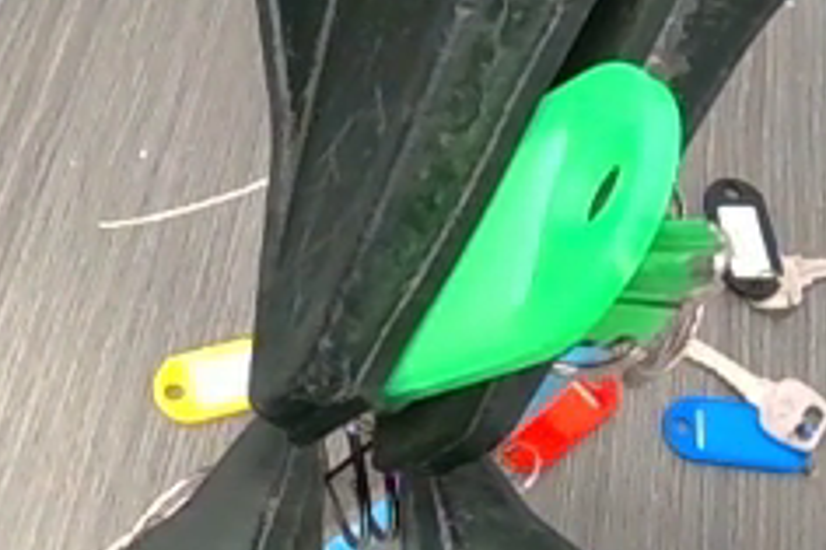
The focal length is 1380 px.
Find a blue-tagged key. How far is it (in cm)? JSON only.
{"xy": [715, 432], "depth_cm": 43.1}
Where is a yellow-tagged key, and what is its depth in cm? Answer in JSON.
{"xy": [201, 387], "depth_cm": 41.5}
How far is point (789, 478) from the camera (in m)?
0.431
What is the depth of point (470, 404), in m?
0.110
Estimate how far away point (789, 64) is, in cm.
51.7
